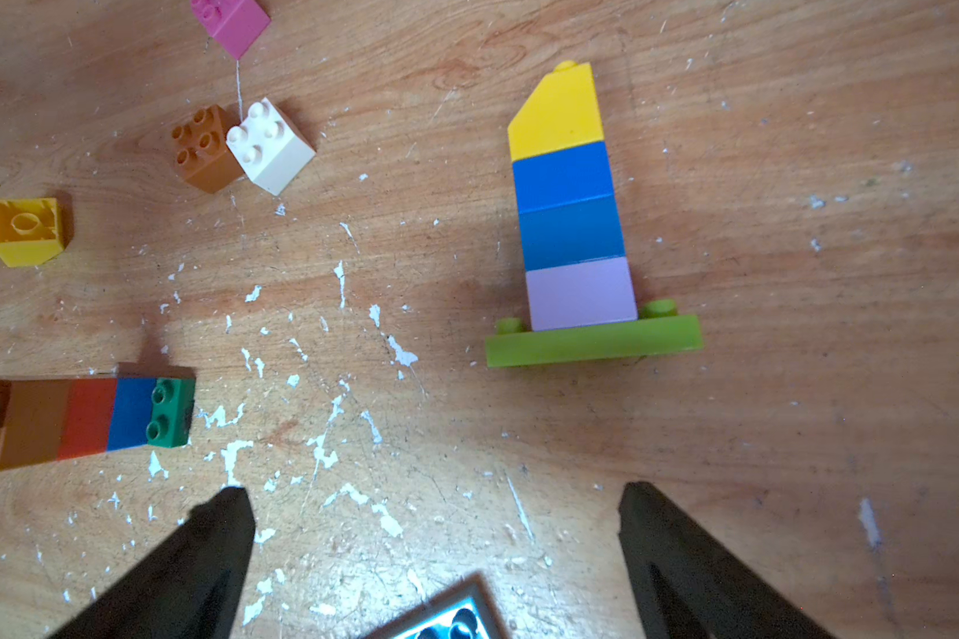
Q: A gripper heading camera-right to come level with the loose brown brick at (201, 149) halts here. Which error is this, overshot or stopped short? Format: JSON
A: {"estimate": "overshot"}
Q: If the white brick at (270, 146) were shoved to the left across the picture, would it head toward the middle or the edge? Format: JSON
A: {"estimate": "the edge"}
